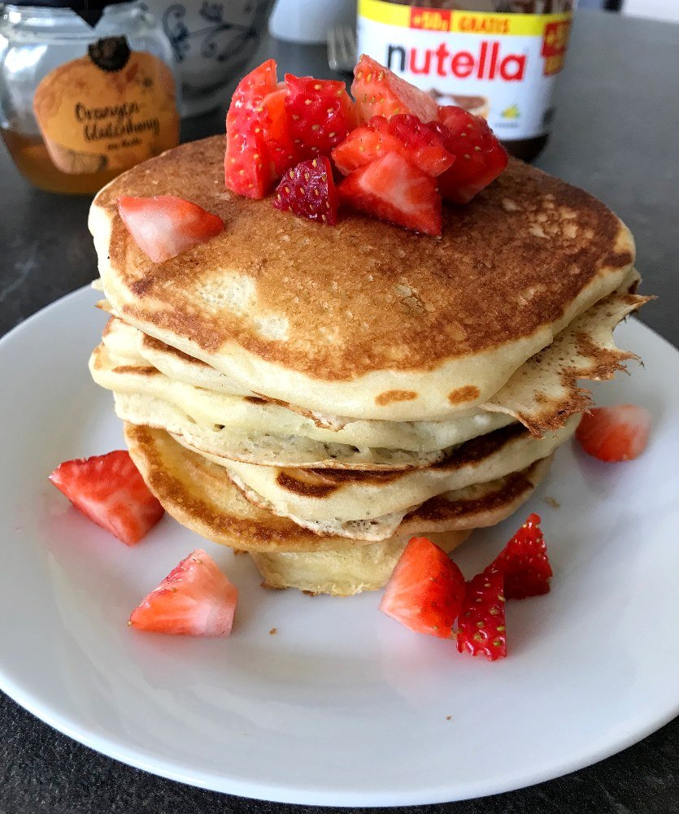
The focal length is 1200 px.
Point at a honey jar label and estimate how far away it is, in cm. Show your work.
Pixel: (106, 108)
Edges: (41, 132), (173, 84)
Apparent span = √((173 − 41)² + (132 − 84)²) = 140 px
Actual span ≈ 4.7 cm
Distance from the camera = focal length × actual span ÷ apparent span = 1200 × 4.7 ÷ 140 = 40.3 cm
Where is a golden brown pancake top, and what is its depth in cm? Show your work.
Pixel: (368, 270)
Edges: (115, 270), (624, 266)
Apparent span = √((624 − 115)² + (270 − 266)²) = 509 px
Actual span ≈ 10.9 cm
Distance from the camera = focal length × actual span ÷ apparent span = 1200 × 10.9 ÷ 509 = 25.7 cm
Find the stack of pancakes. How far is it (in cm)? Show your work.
Pixel: (354, 364)
Edges: (102, 385), (643, 299)
Apparent span = √((643 − 102)² + (385 − 299)²) = 548 px
Actual span ≈ 11.8 cm
Distance from the camera = focal length × actual span ÷ apparent span = 1200 × 11.8 ÷ 548 = 25.8 cm
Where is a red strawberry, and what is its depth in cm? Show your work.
Pixel: (250, 134)
Edges: (243, 194), (256, 67)
Apparent span = √((256 − 243)² + (194 − 67)²) = 128 px
Actual span ≈ 2.9 cm
Distance from the camera = focal length × actual span ÷ apparent span = 1200 × 2.9 ÷ 128 = 27.2 cm
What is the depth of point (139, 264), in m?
0.261
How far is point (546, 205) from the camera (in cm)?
29.0
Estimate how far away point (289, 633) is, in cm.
25.6
